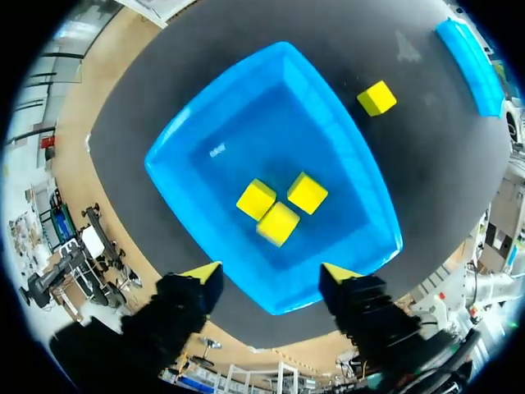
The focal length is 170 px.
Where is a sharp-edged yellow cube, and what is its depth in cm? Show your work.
Location: (280, 222)
Endpoints: (267, 238), (289, 208)
Apparent size = sqrt((289 - 267)^2 + (238 - 208)^2) = 37 px
Actual size: about 3.9 cm
Distance from the camera = focal length * actual size / apparent size = 170 * 3.9 / 37 = 17.9 cm
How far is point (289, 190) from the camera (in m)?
0.19
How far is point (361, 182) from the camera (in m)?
0.16
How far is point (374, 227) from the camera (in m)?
0.19
